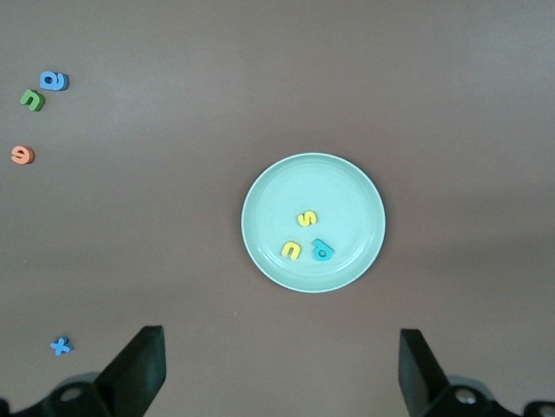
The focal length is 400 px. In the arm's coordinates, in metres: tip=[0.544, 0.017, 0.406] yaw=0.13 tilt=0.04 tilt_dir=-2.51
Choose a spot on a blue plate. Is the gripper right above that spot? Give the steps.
Blue plate: pixel (333, 248)
Where the gripper would land: (312, 195)
Error right in the picture ≈ 0.030 m
Error up in the picture ≈ -0.076 m
Picture right, in the arm's axes = (cos(yaw), sin(yaw)) = (cos(0.13), sin(0.13)) = (0.992, 0.130)
Picture up, in the arm's axes = (-sin(yaw), cos(yaw)) = (-0.130, 0.992)
Move = error right × picture right + error up × picture up = 0.030 × (0.992, 0.130) + (-0.076) × (-0.130, 0.992) = (0.040, -0.071) m
Goal = tip + move = (0.544, 0.017) + (0.040, -0.071) = (0.584, -0.054) m
Length of the move = √(0.040² + (-0.071)²) = 0.081 m
Lined up (within 0.02 m)? 0.081 ≥ 0.02, so no
